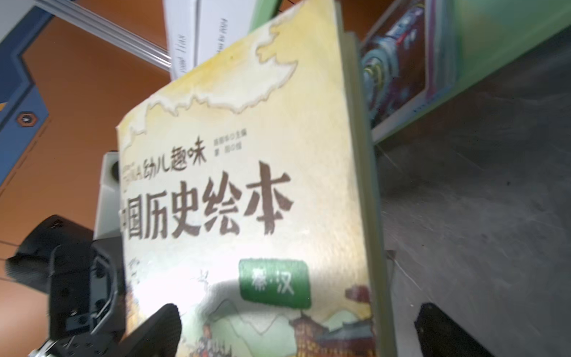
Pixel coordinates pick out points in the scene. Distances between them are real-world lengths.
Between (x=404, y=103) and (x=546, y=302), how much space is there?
186 millimetres

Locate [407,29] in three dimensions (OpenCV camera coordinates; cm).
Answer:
(13.3, -15.1, 25.6)

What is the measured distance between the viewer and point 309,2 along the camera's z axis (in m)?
0.08

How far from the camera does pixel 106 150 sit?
75.4 centimetres

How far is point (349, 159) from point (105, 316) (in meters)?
0.21

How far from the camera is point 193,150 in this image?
109mm

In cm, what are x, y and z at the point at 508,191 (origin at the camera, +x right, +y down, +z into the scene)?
(22.4, 1.2, 23.1)

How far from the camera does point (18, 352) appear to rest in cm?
61.1

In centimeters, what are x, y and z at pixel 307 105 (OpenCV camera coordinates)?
(0.7, -2.2, 7.7)

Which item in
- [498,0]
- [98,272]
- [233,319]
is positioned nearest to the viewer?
[233,319]

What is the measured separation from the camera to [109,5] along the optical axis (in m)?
0.75

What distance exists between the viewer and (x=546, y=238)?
19.2 cm

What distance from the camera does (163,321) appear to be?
0.09 m

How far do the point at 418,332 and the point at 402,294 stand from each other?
0.25 metres

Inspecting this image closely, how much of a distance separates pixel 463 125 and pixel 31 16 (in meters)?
1.16

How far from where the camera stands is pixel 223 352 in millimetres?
96

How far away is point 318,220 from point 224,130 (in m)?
0.05

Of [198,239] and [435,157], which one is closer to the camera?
[198,239]

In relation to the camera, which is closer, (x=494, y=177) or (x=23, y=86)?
(x=494, y=177)

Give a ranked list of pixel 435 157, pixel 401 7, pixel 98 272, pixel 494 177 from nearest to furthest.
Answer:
1. pixel 98 272
2. pixel 494 177
3. pixel 401 7
4. pixel 435 157

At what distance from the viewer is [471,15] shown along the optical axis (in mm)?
182

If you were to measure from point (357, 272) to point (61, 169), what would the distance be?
90.9cm

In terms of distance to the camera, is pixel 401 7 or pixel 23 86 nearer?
pixel 401 7
